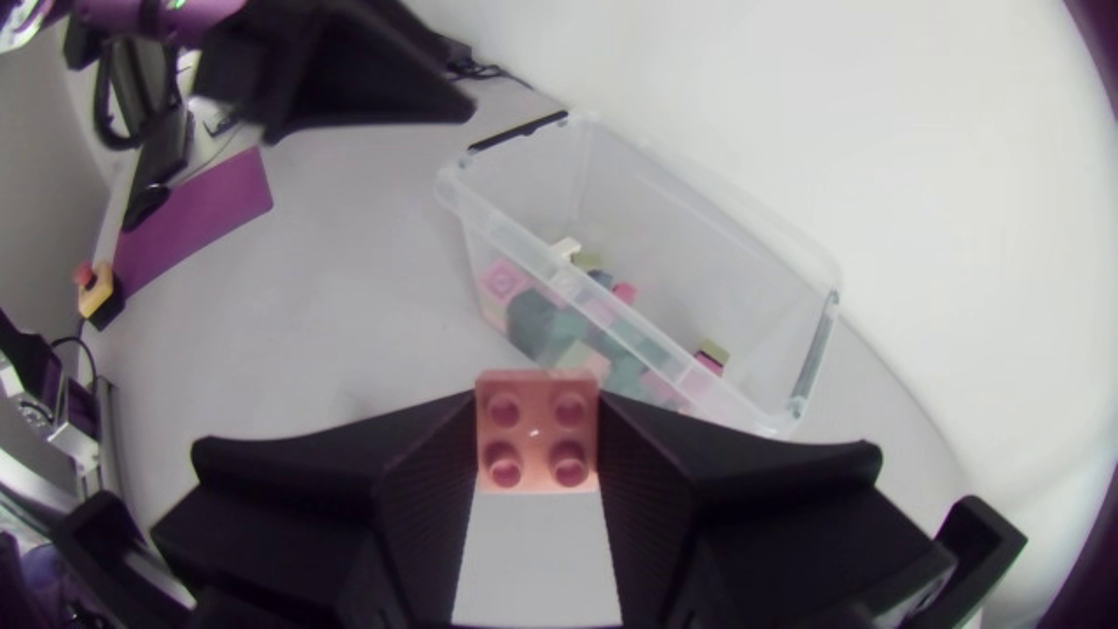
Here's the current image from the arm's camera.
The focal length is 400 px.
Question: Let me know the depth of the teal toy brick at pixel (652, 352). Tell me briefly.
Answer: Looks like 197 millimeters.

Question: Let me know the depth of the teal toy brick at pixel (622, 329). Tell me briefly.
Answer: The teal toy brick at pixel (622, 329) sits about 205 millimeters away.

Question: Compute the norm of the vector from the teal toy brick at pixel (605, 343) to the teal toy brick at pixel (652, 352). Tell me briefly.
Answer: I'd say 52 millimeters.

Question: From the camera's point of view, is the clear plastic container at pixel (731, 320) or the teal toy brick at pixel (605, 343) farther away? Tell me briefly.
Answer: That's the clear plastic container.

